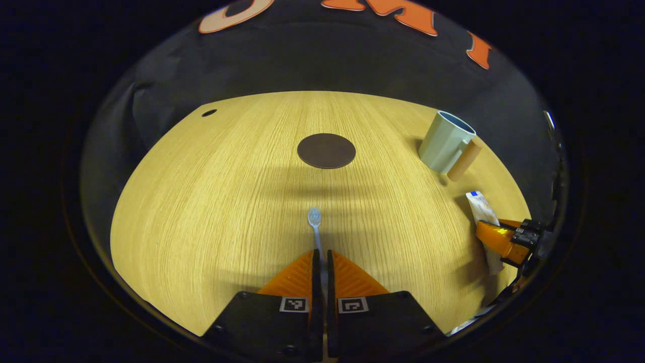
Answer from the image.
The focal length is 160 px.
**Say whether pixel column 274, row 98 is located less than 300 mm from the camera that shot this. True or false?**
false

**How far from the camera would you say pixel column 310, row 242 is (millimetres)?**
152 mm

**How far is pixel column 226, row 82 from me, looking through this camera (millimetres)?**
355 mm

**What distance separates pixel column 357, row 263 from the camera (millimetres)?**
137 mm

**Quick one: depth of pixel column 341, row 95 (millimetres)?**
438 mm

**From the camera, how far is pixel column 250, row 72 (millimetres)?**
343 mm

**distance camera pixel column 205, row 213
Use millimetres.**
161 mm

